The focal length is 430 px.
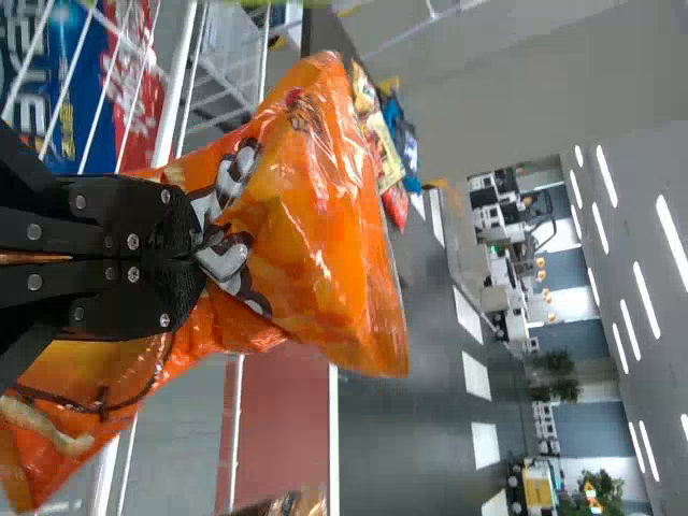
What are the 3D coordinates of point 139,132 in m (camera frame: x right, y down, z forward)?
(-0.171, -0.100, 0.343)

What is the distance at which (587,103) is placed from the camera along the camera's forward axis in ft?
6.094

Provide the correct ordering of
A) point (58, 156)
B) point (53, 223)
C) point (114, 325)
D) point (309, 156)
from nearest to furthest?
point (53, 223)
point (114, 325)
point (309, 156)
point (58, 156)

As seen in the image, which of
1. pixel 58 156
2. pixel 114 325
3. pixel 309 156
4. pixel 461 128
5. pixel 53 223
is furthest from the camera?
pixel 461 128

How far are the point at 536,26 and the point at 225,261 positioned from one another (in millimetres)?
1851

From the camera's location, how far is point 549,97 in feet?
6.031

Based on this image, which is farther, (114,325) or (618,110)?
(618,110)

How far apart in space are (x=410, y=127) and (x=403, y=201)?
12.40 inches

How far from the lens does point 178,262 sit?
5.89 inches

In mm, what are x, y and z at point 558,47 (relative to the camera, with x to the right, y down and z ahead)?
(822, -817, 1646)

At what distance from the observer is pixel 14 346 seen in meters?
0.097

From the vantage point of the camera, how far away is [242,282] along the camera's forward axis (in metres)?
0.156

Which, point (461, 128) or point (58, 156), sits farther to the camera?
point (461, 128)

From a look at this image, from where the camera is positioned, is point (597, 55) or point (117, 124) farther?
point (597, 55)

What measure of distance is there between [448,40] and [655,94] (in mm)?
938

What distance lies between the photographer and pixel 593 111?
1.891 metres

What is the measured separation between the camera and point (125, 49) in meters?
0.342

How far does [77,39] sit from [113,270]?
29.0cm

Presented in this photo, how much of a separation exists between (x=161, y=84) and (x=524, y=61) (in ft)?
5.668

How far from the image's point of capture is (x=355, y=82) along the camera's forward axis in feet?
4.158

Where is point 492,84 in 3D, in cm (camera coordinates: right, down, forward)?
(61.7, -73.5, 180.5)

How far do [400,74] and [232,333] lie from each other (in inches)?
72.99

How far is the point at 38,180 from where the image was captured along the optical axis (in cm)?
10.3
